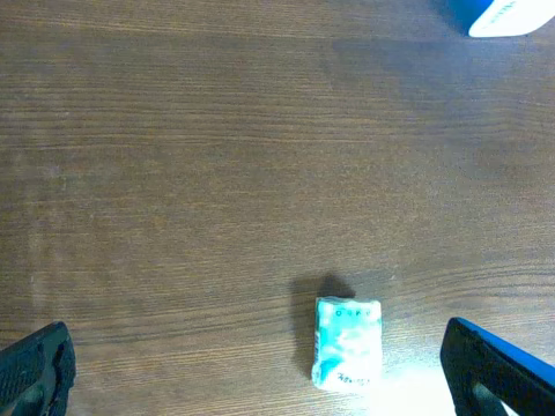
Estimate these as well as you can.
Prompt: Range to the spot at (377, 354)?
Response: 32 centimetres

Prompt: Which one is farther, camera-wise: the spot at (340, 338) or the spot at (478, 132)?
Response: the spot at (478, 132)

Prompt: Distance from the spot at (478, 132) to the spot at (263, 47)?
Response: 24 centimetres

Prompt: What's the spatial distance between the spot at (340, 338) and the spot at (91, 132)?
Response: 27 centimetres

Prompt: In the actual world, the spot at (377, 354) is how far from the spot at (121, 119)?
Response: 30 centimetres

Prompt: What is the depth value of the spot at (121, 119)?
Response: 32 centimetres

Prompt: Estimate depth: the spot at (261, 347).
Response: 33 centimetres

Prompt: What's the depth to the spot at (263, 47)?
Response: 36 centimetres

